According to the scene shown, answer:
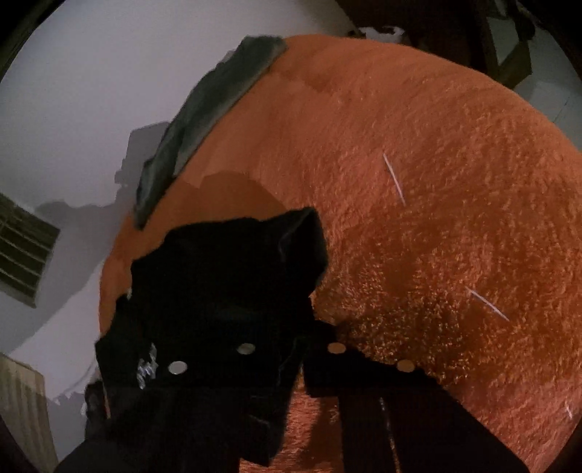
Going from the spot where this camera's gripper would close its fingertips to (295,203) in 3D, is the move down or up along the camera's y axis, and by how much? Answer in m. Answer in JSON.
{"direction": "up", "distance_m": 0.069}

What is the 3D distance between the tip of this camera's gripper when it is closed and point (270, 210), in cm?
9.2

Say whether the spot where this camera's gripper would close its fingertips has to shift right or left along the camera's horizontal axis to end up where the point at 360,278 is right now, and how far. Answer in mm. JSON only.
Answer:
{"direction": "right", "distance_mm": 40}

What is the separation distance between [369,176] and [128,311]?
407mm

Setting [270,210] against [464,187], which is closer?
[464,187]

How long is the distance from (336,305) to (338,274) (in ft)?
0.062

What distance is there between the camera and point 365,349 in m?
0.108

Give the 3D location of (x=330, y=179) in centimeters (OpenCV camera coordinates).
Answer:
(3.0, -5.0, 16.0)

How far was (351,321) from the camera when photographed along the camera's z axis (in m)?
0.119

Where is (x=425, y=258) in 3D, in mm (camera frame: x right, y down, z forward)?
(73, 7, 104)

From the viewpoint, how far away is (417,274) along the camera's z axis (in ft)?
0.343

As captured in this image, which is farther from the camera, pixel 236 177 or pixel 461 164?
pixel 236 177

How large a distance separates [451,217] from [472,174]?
0.033 metres

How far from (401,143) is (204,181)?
0.270m

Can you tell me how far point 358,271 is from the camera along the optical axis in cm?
12.7

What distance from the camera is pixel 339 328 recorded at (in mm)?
122

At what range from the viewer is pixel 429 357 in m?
0.085

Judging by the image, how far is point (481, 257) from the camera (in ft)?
0.271

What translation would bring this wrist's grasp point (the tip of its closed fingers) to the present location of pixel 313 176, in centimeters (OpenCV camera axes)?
(1.7, -9.1, 4.2)

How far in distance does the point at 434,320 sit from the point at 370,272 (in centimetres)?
4.6

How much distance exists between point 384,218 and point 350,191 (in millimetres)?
33

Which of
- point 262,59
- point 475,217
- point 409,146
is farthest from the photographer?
point 262,59

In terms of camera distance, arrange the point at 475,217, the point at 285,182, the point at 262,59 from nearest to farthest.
1. the point at 475,217
2. the point at 285,182
3. the point at 262,59

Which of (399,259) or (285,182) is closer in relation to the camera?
(399,259)

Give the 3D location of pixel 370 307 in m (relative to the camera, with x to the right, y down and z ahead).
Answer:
(0.045, 0.034, 0.115)

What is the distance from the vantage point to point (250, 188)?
221 mm

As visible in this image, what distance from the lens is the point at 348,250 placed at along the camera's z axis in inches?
5.31
